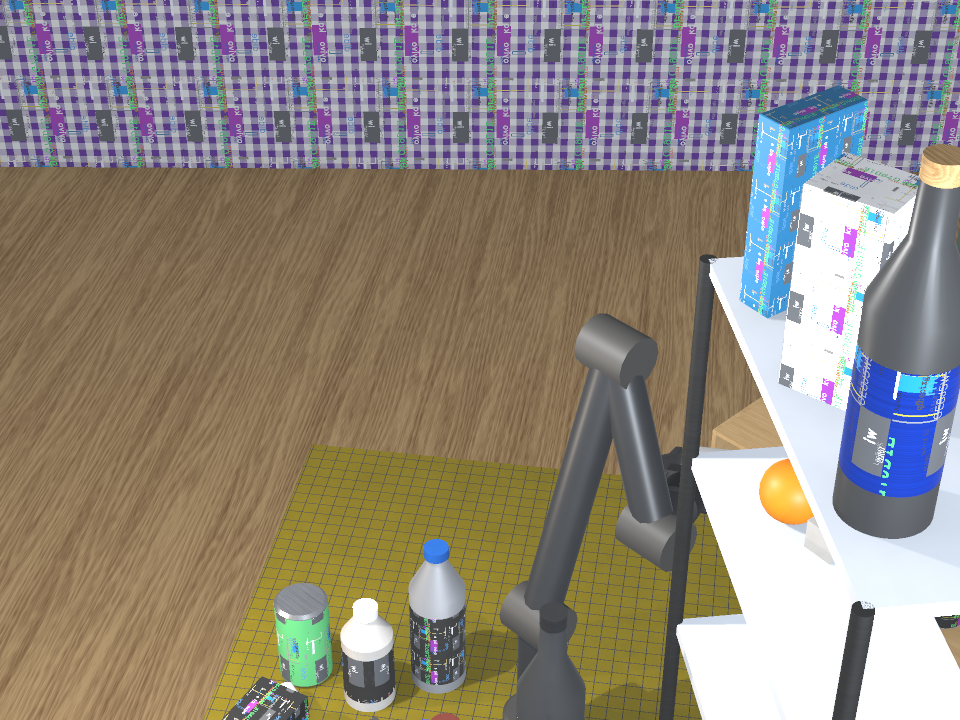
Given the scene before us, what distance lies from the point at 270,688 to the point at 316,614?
0.340ft

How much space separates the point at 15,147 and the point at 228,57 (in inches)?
28.34

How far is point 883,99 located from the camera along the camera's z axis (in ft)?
15.816

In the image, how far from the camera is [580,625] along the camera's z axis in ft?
7.124

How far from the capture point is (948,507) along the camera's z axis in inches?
49.99

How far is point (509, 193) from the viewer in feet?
15.914

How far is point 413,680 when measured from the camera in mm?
2089

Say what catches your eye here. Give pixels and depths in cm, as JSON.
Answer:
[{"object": "bottle", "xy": [906, 368], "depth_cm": 115.3}]

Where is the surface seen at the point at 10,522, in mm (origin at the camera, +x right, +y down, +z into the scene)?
(-1029, 356, 3659)

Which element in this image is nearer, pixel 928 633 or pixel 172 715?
pixel 928 633

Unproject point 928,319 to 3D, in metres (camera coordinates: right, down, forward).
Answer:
(0.304, -0.027, 1.131)

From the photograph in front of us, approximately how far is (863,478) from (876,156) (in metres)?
3.874

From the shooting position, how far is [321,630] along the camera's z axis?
203.7cm

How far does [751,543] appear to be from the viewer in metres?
1.585

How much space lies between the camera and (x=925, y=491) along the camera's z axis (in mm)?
1220

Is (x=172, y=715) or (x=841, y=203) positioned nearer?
(x=841, y=203)

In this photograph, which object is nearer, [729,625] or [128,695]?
[729,625]

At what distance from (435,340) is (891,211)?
3.009m
